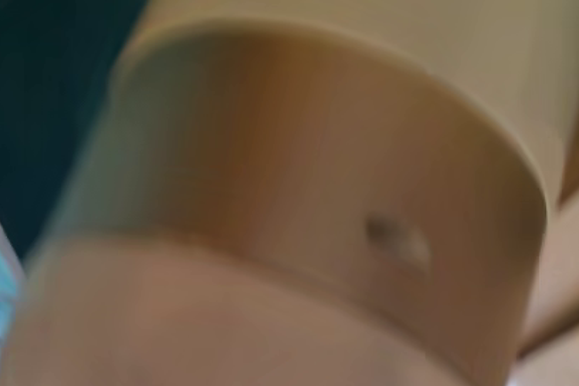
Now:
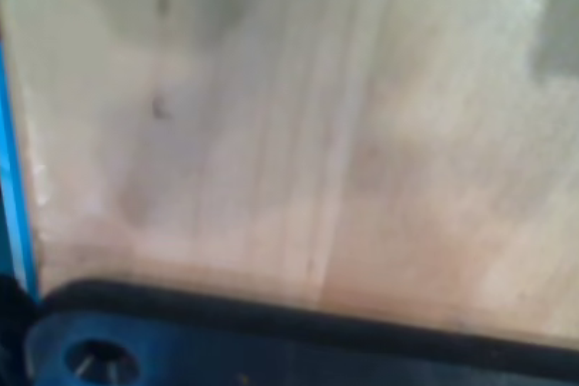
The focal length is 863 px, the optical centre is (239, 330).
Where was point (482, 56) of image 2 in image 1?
out of view
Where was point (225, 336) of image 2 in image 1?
out of view
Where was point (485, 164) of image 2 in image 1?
out of view
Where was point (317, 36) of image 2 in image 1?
out of view
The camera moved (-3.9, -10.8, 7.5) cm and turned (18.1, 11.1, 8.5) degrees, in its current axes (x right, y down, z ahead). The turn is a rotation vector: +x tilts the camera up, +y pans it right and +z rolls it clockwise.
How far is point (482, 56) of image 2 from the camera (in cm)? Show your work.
Match in image 1: out of view, so can't triangulate
Estimated depth ≈ 9.3 cm
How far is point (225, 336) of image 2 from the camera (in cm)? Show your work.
Match in image 1: out of view, so can't triangulate
Estimated depth ≈ 12.3 cm
